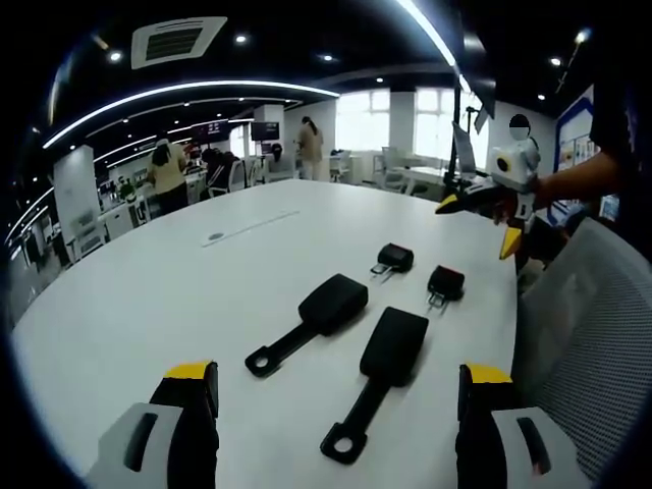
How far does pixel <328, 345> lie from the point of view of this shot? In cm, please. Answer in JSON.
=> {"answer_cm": 22.1}
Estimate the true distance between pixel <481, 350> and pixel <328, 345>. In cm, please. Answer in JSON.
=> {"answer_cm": 18.2}
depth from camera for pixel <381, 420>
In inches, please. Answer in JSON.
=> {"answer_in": 5.7}
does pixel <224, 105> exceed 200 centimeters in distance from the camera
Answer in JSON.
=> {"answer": true}
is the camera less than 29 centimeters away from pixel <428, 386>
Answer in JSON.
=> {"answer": true}
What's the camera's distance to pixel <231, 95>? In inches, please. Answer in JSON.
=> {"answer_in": 140.6}
